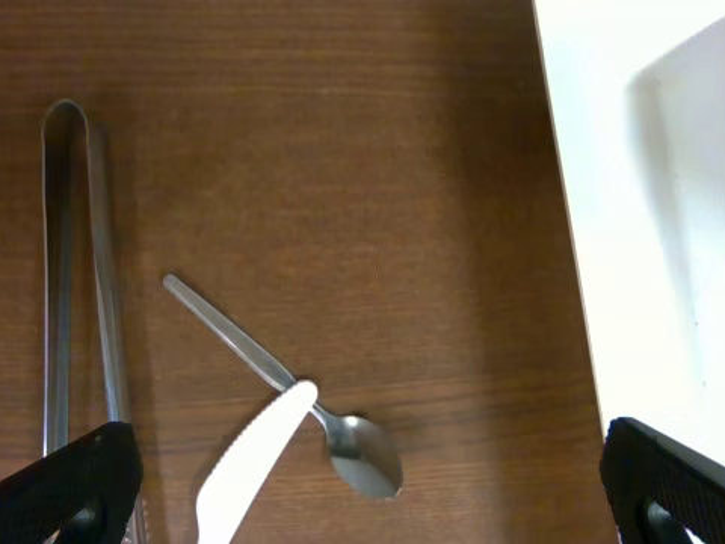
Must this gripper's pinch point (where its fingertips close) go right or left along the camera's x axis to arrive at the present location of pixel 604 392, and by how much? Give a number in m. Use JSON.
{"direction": "right", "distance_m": 0.091}

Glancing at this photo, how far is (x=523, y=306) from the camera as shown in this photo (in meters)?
0.233

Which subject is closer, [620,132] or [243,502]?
[243,502]

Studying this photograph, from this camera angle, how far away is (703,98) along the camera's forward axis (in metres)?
0.218

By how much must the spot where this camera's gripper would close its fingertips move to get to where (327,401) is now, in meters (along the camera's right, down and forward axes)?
(-0.018, 0.025, 0.131)

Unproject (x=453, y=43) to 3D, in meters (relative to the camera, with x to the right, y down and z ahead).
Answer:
(0.046, -0.115, 0.245)

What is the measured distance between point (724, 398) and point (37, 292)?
0.323 m

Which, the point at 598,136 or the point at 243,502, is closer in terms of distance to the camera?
the point at 243,502

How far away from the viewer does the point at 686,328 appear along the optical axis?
232 mm

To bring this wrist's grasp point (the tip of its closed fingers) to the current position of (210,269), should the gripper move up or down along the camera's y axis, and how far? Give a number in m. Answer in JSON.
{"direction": "up", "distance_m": 0.035}

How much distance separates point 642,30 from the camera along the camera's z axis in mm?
210

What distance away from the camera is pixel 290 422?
0.222m

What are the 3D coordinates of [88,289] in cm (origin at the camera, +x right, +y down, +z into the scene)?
(-12.6, 0.8, 22.7)

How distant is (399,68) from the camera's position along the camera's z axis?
24.3 centimetres

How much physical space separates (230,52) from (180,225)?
0.089m

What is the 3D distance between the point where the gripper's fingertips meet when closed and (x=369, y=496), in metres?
0.144

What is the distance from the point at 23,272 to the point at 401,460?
7.62 inches

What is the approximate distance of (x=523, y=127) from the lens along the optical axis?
242 millimetres

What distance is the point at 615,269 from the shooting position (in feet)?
0.766

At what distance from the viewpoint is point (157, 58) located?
0.785ft

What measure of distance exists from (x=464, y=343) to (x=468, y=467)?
57 millimetres

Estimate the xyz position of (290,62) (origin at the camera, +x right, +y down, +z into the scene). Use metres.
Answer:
(-0.035, -0.103, 0.241)

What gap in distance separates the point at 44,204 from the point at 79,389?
87mm

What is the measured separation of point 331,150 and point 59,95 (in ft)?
0.433
